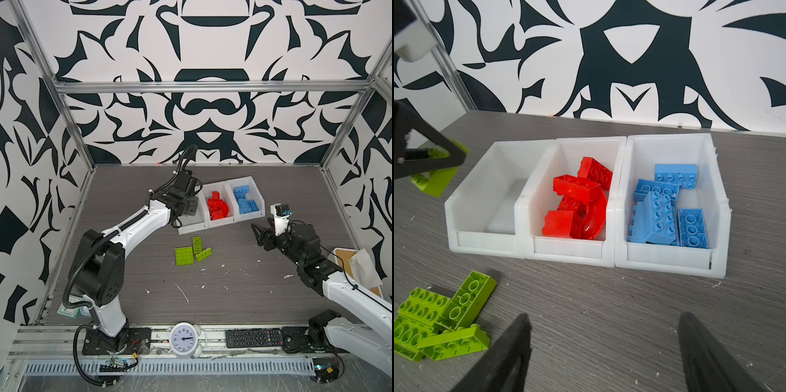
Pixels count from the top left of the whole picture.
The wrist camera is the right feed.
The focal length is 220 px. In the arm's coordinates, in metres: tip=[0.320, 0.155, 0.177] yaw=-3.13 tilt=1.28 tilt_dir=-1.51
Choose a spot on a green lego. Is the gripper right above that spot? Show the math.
Green lego: at (437, 180)
Spot straight below the gripper: (636, 387)
Error right in the image ≈ -0.200 m
Error up in the image ≈ 0.165 m
Image right, in the arm's axes = (cos(yaw), sin(yaw)) = (cos(-3.13), sin(-3.13)) = (-1.000, -0.012)
Image up, in the arm's axes = (-sin(yaw), cos(yaw)) = (0.012, -1.000)
Move = error right × image right + error up × image up = -0.200 × (-1.000, -0.012) + 0.165 × (0.012, -1.000) = (0.202, -0.163) m
New position = tip + move = (0.320, 0.155) + (0.202, -0.163) = (0.522, -0.008) m
Length of the move = √(0.202² + (-0.163)²) = 0.260 m
Lined up (within 0.02 m)? 0.260 ≥ 0.02, so no
